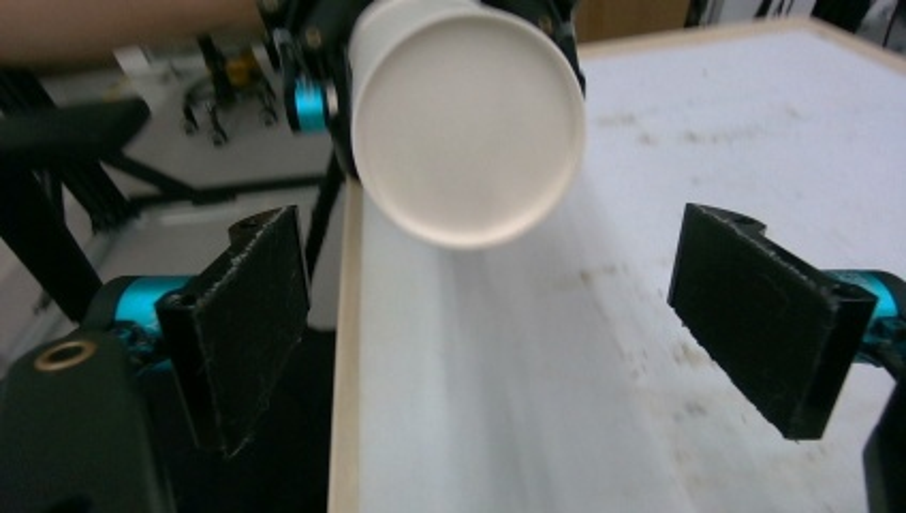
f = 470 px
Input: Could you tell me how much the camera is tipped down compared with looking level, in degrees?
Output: 43
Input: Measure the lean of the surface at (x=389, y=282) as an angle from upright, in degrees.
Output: 90
